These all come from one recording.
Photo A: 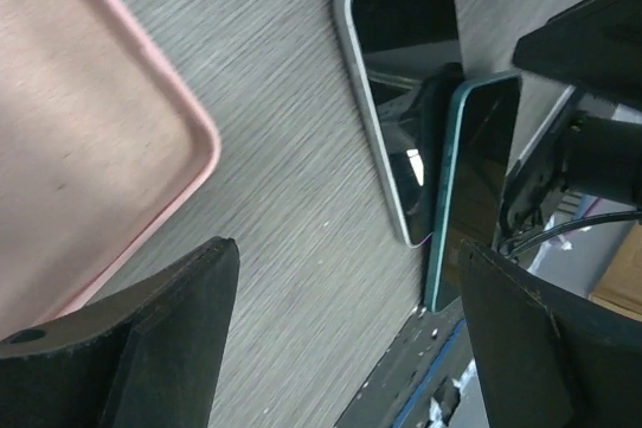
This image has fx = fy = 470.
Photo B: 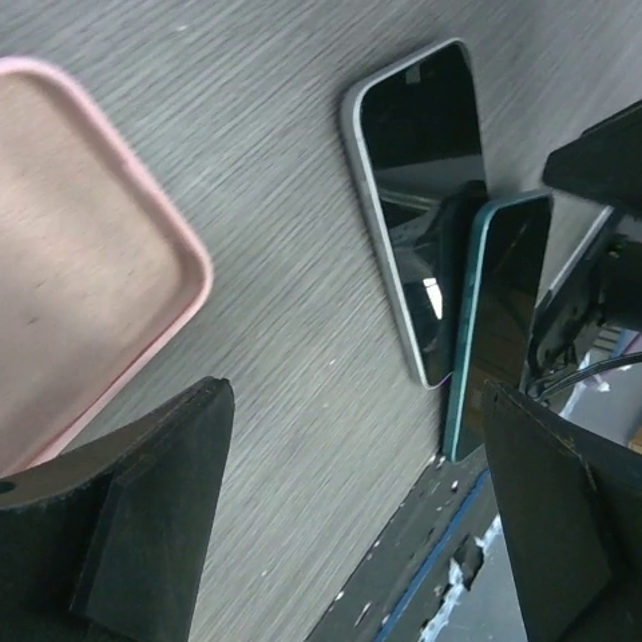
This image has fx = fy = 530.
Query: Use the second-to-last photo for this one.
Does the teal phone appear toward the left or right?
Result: right
